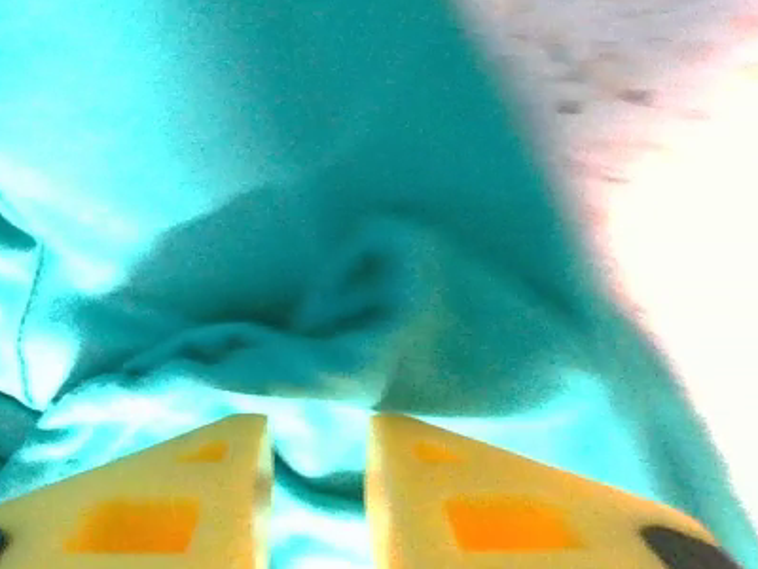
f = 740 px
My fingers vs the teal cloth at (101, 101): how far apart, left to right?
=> 1.5 inches to the left
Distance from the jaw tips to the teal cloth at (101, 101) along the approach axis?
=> 2.1 inches
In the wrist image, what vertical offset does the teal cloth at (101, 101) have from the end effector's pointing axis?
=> 1.0 inches up
